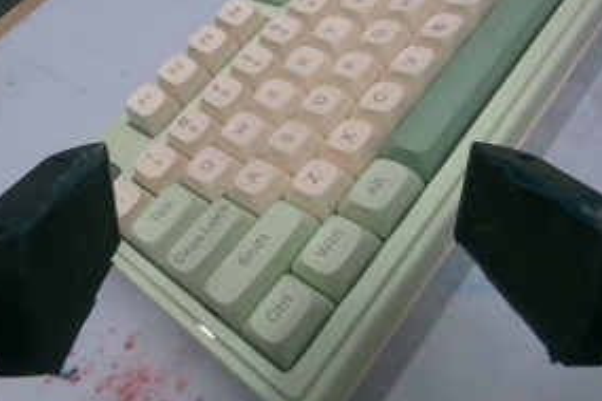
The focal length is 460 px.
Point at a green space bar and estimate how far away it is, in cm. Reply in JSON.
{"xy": [423, 140], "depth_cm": 14.2}
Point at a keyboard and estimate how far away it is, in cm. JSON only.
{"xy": [389, 53], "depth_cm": 16.9}
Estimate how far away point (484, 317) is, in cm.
13.4
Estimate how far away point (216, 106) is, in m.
0.175
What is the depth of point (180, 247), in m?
0.148
